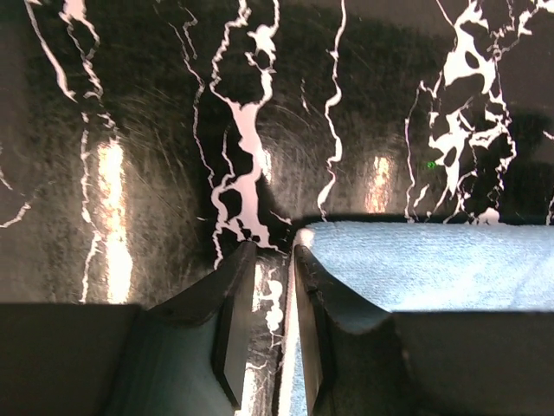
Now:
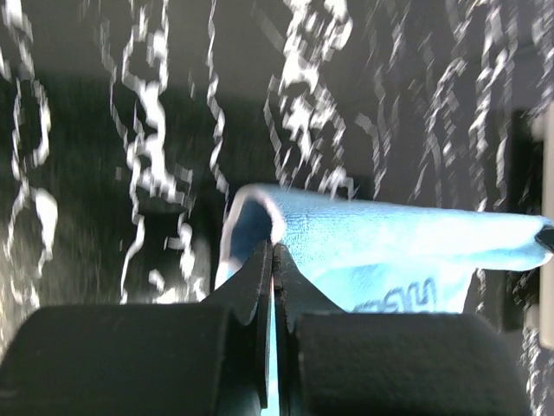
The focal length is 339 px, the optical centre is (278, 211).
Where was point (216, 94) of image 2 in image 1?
[337, 111]
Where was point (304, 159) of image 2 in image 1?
[445, 196]
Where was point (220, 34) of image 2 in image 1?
[354, 15]
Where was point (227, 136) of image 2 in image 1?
[343, 169]
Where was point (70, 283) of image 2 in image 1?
hidden
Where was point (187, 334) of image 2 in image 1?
on the gripper
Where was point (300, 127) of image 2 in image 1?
[450, 153]
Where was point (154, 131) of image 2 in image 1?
[247, 166]
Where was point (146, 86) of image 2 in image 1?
[241, 105]
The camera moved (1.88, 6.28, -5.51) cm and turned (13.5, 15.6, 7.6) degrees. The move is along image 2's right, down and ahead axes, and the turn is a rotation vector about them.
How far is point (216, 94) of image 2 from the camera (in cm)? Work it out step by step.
Same point in image 1: (337, 111)
Lens distortion: small
With the camera's turn undone = (337, 111) rotated by (-13.5, -15.6, -7.6) degrees = (235, 194)
Shift in y = 194 - 94 = 100 px
Pixels from centre = 194 - 211 = -17 px
Depth = (focal length × move down - pixels from centre × move ahead) / shift = (339 × 6.28 - (-17) × (-5.51)) / 100 = (2128.92 - 93.67) / 100 = 2035.25 / 100 = 20.4 cm
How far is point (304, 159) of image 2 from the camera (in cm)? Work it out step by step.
Same point in image 1: (445, 196)
Lens distortion: small
With the camera's turn undone = (445, 196) rotated by (-13.5, -15.6, -7.6) degrees = (345, 260)
Shift in y = 260 - 159 = 101 px
Pixels from centre = 260 - 211 = 49 px
Depth = (focal length × move down - pixels from centre × move ahead) / shift = (339 × 6.28 - 49 × (-5.51)) / 101 = (2128.92 - (-269.99)) / 101 = 2398.91 / 101 = 23.8 cm
